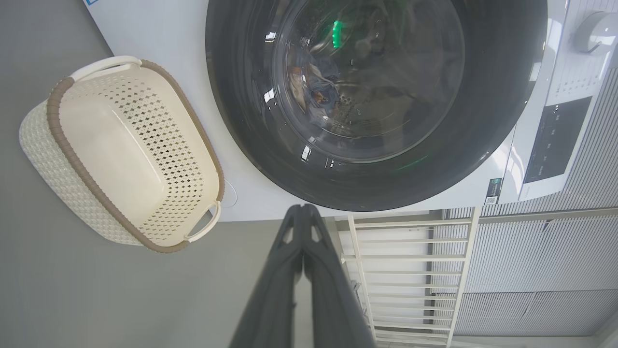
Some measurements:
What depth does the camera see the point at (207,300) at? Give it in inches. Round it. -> 23 inches
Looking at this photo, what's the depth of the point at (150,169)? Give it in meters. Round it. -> 0.49 meters
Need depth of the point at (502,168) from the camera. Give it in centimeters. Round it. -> 41 centimeters
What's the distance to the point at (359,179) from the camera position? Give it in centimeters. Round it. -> 43 centimeters
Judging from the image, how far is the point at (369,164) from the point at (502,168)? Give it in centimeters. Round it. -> 23 centimeters
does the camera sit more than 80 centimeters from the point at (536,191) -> no
